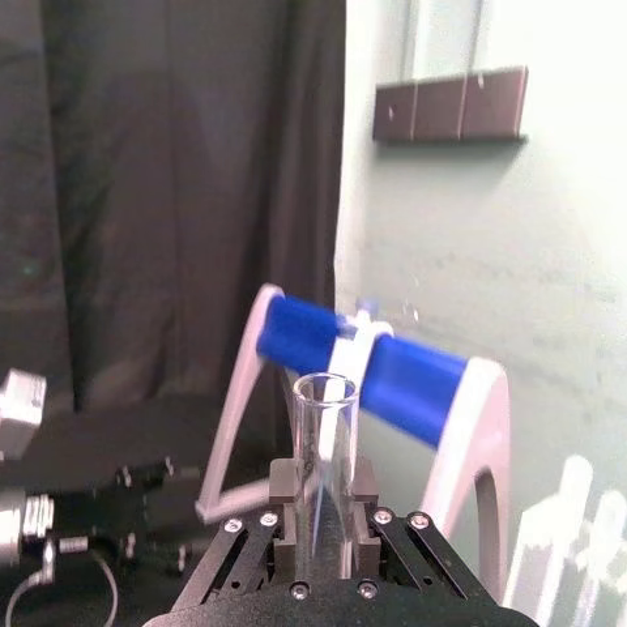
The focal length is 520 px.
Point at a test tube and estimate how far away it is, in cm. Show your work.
Pixel: (324, 470)
Endpoints: (298, 476), (353, 475)
Size in pixels = √((353 - 298)² + (476 - 475)²) = 55 px
Real size ≈ 1.5 cm
Distance = focal length × real size / size in pixels = 520 × 1.5 / 55 = 14.2 cm
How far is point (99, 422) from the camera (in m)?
0.821
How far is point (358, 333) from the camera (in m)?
0.432
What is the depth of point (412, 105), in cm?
81.3
